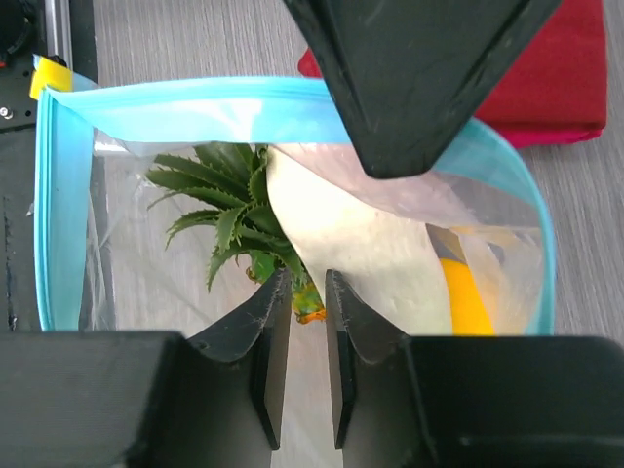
How far into the scene is the spot at pixel <252, 126>, counting from the camera? In m, please. Answer in a sentence.
The spot at pixel <252, 126> sits 0.095 metres from the camera.
distance from the spot at pixel <380, 171> to the spot at pixel <252, 126>? In m, please. Answer in a sentence.
The distance separating the spot at pixel <380, 171> and the spot at pixel <252, 126> is roughly 0.038 metres.
So how far away from us is the spot at pixel <389, 253> in this picture? In m, please. Answer in a sentence.
The range from the camera to the spot at pixel <389, 253> is 0.148 metres.
